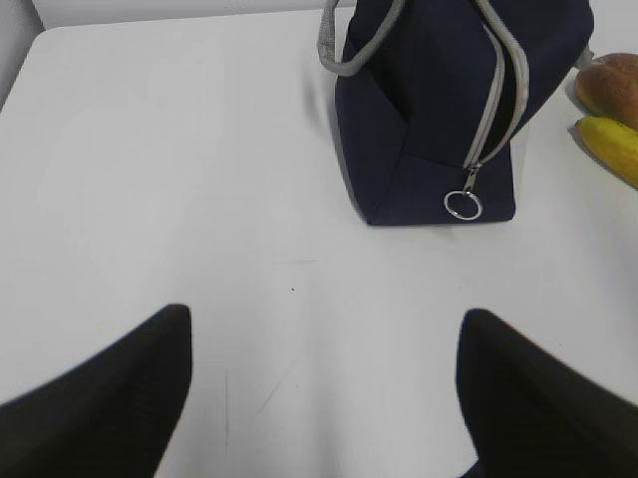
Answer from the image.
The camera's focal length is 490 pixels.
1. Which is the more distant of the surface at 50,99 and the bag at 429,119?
The surface at 50,99.
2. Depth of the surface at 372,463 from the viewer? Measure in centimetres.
31.9 centimeters.
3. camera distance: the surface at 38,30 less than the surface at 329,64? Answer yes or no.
No.
